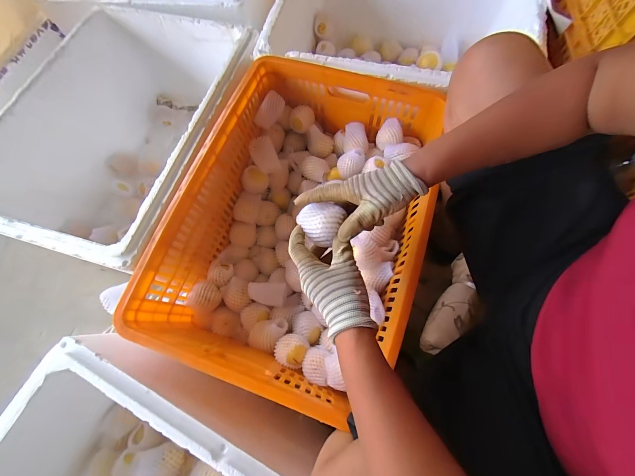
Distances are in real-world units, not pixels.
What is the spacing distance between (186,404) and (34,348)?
674 millimetres

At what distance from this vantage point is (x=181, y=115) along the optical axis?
2.898 ft

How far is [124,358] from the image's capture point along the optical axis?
1.411ft

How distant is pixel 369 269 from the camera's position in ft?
1.60

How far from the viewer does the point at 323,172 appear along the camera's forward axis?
23.98 inches

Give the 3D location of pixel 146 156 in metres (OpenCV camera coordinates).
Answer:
(-0.519, -0.247, 0.821)

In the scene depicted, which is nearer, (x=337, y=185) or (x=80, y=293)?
(x=337, y=185)

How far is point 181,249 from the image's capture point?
0.51m

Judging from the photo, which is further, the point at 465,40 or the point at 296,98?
the point at 465,40

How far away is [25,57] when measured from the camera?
2.405 feet

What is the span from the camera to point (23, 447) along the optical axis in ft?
1.94

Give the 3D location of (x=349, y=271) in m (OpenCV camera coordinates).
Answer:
(0.037, 0.039, 0.312)

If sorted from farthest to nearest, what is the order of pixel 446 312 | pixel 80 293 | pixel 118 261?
1. pixel 80 293
2. pixel 446 312
3. pixel 118 261

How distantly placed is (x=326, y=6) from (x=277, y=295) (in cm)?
88.1

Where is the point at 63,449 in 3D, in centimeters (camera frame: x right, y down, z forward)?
(-58.9, 49.1, 62.6)

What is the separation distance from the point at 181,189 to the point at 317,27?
0.73 metres

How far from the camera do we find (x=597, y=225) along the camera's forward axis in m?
0.33

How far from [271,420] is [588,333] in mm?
451

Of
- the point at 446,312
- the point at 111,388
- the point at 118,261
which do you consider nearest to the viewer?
the point at 111,388

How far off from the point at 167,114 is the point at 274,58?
492mm

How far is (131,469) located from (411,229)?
0.68 meters

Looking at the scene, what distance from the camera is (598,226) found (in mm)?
333

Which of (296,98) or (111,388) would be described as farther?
(296,98)
